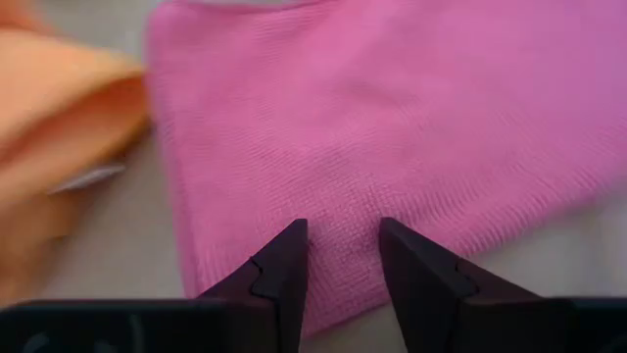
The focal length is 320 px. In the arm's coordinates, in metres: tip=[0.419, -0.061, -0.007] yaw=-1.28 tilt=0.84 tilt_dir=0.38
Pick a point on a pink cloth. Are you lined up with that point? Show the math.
Pink cloth: at (427, 112)
Spot straight below the gripper: (345, 234)
Error right in the image ≈ 0.034 m
Error up in the image ≈ 0.046 m
Image right, in the arm's axes = (cos(yaw), sin(yaw)) = (cos(-1.28), sin(-1.28)) = (0.287, -0.958)
Image up, in the arm's axes = (-sin(yaw), cos(yaw)) = (0.958, 0.287)
Move = error right · image right + error up · image up = 0.034 · (0.287, -0.958) + 0.046 · (0.958, 0.287) = (0.054, -0.019) m
Goal = tip + move = (0.419, -0.061) + (0.054, -0.019) = (0.473, -0.080) m
Distance to move = √(0.054² + (-0.019)²) = 0.057 m
Lined up (within 0.02 m)? 0.057 ≥ 0.02, so no
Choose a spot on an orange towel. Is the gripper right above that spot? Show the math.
Orange towel: at (72, 99)
Spot straight below the gripper: (345, 234)
Error right in the image ≈ -0.102 m
Error up in the image ≈ 0.049 m
Image right, in the arm's axes = (cos(yaw), sin(yaw)) = (cos(-1.28), sin(-1.28)) = (0.287, -0.958)
Image up, in the arm's axes = (-sin(yaw), cos(yaw)) = (0.958, 0.287)
Move = error right · image right + error up · image up = -0.102 · (0.287, -0.958) + 0.049 · (0.958, 0.287) = (0.018, 0.112) m
Goal = tip + move = (0.419, -0.061) + (0.018, 0.112) = (0.437, 0.051) m
Distance to move = √(0.018² + 0.112²) = 0.113 m
Lined up (within 0.02 m)? 0.113 ≥ 0.02, so no
